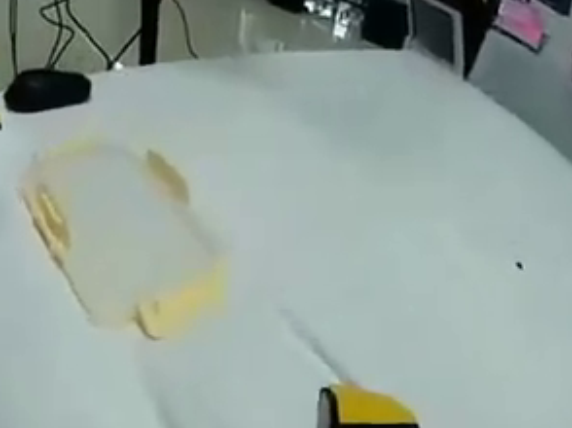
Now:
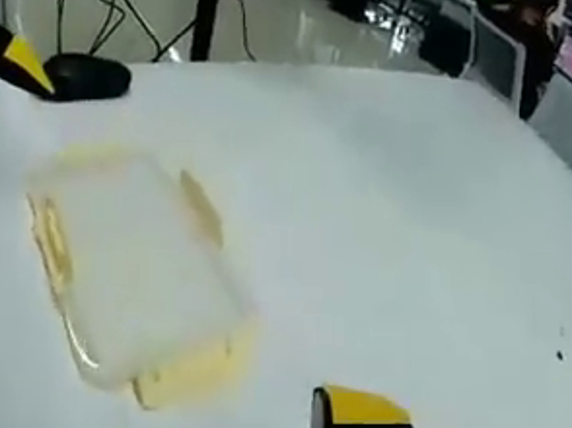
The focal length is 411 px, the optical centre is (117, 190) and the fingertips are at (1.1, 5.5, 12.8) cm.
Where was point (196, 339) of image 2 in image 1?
[180, 279]
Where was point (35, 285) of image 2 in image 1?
[38, 256]
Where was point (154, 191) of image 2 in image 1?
[128, 170]
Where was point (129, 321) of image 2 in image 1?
[122, 274]
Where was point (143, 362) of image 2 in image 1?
[139, 303]
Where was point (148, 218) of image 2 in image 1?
[126, 192]
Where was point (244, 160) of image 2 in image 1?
[205, 142]
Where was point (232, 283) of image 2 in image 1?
[202, 231]
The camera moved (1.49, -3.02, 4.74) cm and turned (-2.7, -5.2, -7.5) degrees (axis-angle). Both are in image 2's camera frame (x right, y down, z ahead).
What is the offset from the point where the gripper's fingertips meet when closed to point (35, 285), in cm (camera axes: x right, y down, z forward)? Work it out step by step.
Same point in image 1: (38, 256)
Lens distortion: small
Corrected for the turn = (38, 256) rotated by (2.7, 5.2, 7.5) degrees = (70, 227)
Disparity in y = 227 − 285 = -58 px
Pixels from centre = 227 − 190 = 37 px
Depth = (focal length × move down − pixels from centre × move ahead) / disparity = (411 × (-3.02) − 37 × 4.74) / (-58) = (-1241.22 − 175.38) / (-58) = -1416.6 / (-58) = 24.4 cm
Right of the camera ≈ -5.0 cm
Down from the camera ≈ 5.8 cm
Offset = (right, down, depth) − fingertips = (-5.0, 5.8, 24.4) − (1.1, 5.5, 12.8) = (-6.1, 0.3, 11.6) cm
Would closing now pinch that exact spot? no
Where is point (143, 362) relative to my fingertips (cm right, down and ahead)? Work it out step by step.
Same point in image 1: (139, 303)
Lens distortion: too large to triangulate
Estimated depth ≈ 20.5 cm
Right of the camera ≈ 1.4 cm
Down from the camera ≈ 9.2 cm
Offset = (right, down, depth) − fingertips = (1.4, 9.2, 20.5) − (1.1, 5.5, 12.8) = (0.3, 3.7, 7.7) cm
Would closing now pinch that exact spot? no
